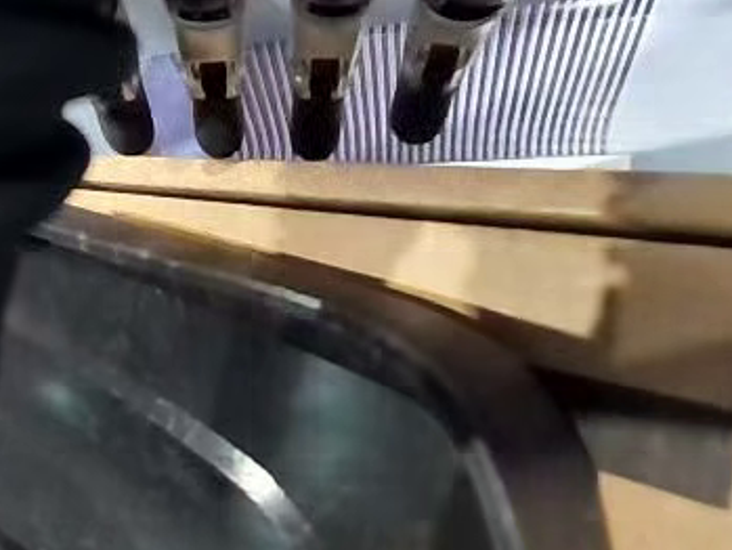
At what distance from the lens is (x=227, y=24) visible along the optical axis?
0.399 ft

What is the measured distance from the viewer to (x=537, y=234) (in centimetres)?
9.8

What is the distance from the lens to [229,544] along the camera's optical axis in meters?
0.130

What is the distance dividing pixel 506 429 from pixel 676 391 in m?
0.024

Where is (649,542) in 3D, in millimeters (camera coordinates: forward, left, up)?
(111, -40, -39)

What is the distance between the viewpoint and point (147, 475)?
5.47 inches

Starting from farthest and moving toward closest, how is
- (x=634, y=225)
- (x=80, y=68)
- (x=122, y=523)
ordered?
(x=122, y=523)
(x=634, y=225)
(x=80, y=68)

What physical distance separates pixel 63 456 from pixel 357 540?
3.37 inches

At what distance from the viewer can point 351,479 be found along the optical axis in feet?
0.366

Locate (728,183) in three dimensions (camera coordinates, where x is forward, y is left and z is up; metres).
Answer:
(0.086, -0.040, 0.011)

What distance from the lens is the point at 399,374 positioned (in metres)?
0.103

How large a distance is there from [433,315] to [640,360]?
29 mm

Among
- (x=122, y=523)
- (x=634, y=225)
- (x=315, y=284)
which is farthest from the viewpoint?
(x=122, y=523)

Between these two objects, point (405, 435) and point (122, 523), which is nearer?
point (405, 435)

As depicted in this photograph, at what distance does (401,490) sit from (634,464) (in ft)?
0.110

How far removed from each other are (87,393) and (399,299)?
0.081 metres

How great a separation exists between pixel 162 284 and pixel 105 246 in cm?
2.2

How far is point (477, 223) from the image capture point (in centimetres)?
10.5

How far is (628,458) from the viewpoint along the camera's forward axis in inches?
4.35

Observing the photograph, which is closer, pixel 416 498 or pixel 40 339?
pixel 416 498

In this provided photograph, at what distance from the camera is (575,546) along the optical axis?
10.5 cm

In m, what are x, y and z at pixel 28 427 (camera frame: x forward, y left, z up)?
(0.167, 0.090, -0.042)

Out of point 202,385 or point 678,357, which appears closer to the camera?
point 678,357
